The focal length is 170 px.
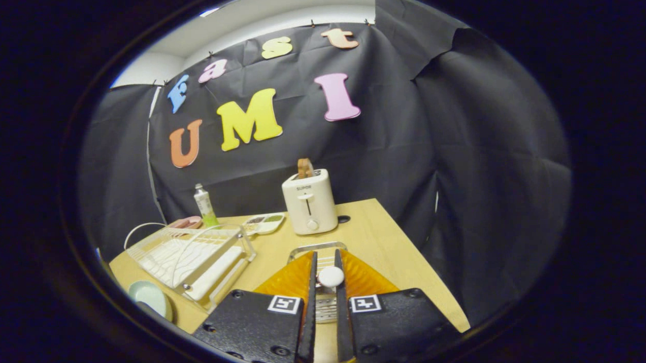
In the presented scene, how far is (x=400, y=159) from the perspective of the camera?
2.295ft

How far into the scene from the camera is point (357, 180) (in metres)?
0.73

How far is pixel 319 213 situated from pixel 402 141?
561mm

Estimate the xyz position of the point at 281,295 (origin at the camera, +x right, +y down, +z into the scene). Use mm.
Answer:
(-24, 73, 69)

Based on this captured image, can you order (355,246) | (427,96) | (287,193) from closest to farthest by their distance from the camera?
(355,246)
(287,193)
(427,96)

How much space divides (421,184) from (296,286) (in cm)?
79.9

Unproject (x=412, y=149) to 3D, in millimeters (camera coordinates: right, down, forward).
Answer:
(416, -176, 686)

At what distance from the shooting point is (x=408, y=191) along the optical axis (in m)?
0.72

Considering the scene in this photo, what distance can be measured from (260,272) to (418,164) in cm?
78.3

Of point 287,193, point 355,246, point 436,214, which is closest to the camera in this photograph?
point 355,246

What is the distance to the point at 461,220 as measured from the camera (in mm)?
490

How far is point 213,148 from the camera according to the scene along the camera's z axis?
0.74 meters

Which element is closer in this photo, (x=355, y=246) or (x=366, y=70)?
(x=355, y=246)

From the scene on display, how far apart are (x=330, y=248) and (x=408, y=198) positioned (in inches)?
21.95

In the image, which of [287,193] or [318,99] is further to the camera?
[318,99]

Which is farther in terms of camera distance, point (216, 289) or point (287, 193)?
point (287, 193)

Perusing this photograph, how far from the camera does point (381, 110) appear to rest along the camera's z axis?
67.3 centimetres

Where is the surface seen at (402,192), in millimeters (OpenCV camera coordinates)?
(375, 59, 721)

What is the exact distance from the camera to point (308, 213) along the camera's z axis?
1.312ft

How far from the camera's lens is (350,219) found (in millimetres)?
483

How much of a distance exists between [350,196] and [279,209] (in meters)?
0.34

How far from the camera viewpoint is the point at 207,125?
0.72 metres

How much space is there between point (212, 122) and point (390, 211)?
1.09 metres
